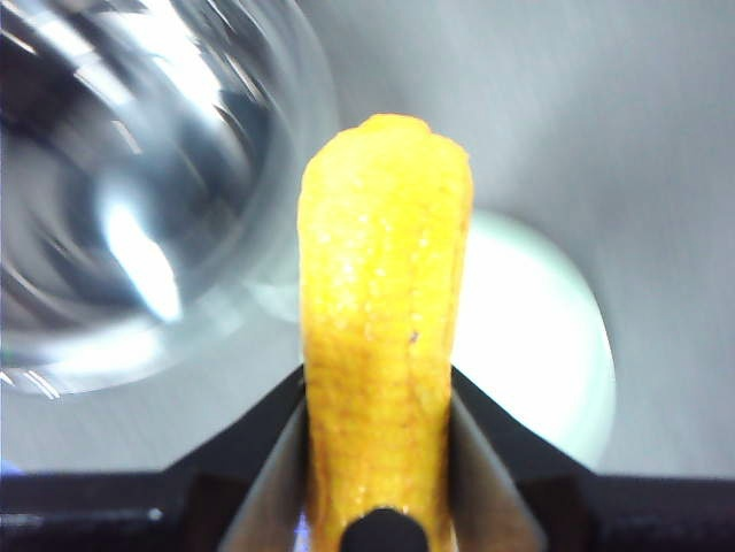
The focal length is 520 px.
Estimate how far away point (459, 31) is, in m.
0.382
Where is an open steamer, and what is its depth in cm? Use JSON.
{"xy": [114, 197], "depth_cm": 32.5}
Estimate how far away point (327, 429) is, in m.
0.098
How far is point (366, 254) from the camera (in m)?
0.093
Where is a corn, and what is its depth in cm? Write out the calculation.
Pixel: (385, 345)
Opposite edges: (302, 332), (453, 332)
Size in the image = 453 - 302 = 151 px
Actual size ~ 2.9 cm
Distance from the camera = focal length * actual size / size in the image = 520 * 2.9 / 151 = 10.0 cm
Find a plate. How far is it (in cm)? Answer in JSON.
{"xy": [552, 334], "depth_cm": 36.0}
